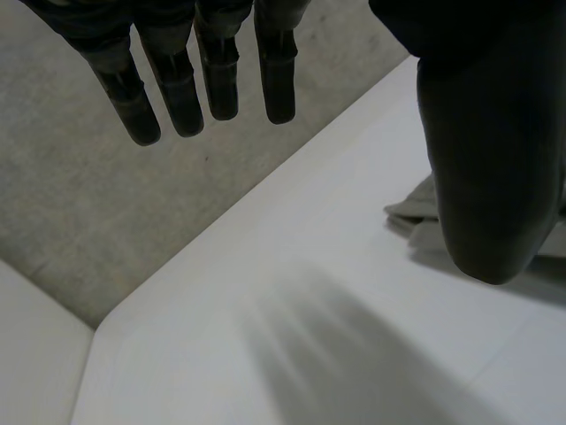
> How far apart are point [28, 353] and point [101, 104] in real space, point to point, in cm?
Close to 38.0 cm.
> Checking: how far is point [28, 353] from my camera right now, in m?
About 0.446 m.
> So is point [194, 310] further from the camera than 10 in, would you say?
yes
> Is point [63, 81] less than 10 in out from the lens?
no
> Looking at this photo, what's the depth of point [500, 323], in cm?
Maybe 20.0 cm.
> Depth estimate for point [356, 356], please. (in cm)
Roughly 24.0 cm from the viewpoint.
